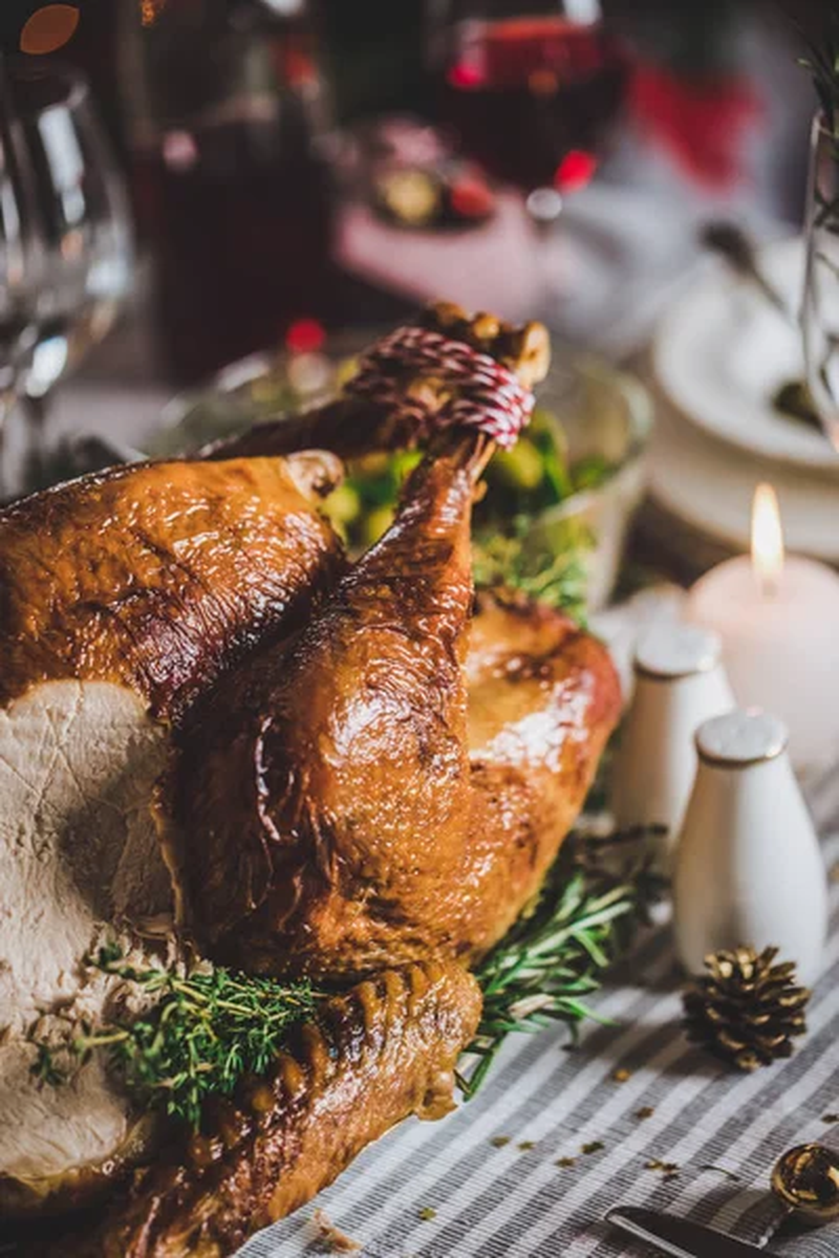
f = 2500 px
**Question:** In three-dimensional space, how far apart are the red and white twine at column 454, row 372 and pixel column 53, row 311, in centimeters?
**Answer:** 40.9 cm

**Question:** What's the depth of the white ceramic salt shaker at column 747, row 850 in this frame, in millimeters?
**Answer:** 930 mm

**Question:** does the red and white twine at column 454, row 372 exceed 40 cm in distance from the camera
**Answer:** yes

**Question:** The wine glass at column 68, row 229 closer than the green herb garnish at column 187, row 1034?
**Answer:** no

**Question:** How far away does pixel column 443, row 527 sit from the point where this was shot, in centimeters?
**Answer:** 88.2 cm

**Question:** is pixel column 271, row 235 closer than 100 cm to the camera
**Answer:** no

